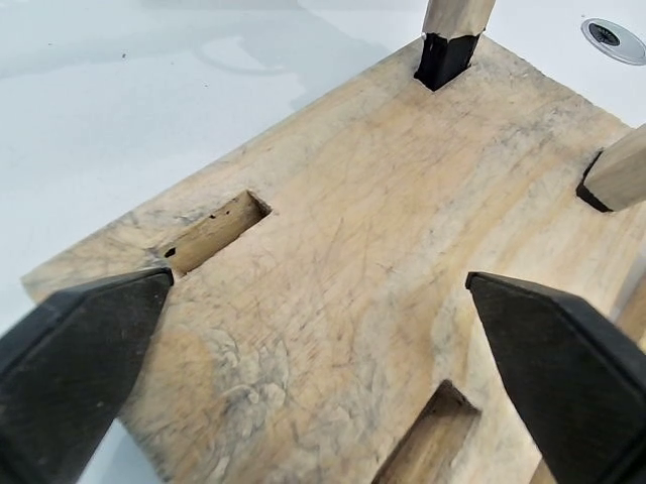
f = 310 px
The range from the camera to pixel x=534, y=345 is 7 centimeters.
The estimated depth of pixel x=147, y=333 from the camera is 9 centimeters.
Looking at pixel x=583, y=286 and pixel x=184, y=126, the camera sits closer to pixel x=583, y=286.
